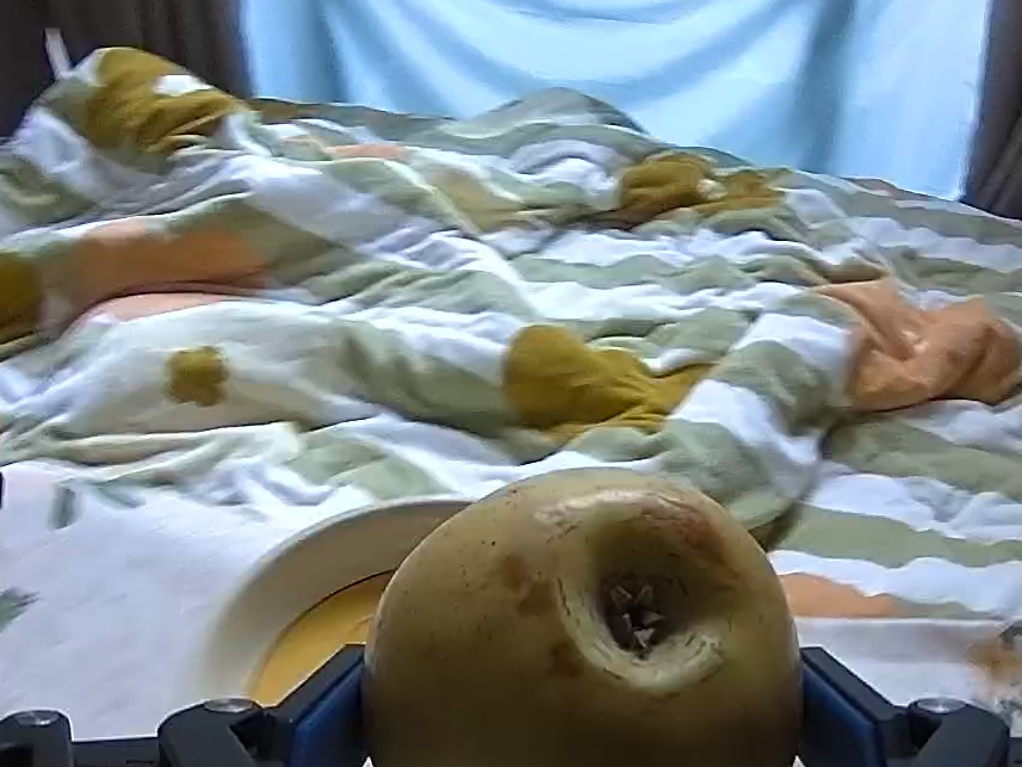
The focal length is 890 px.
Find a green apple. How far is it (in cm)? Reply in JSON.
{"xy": [581, 661], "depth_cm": 10.1}
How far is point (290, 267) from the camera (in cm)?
92.9
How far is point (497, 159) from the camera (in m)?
1.149
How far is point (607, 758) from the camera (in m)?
0.099
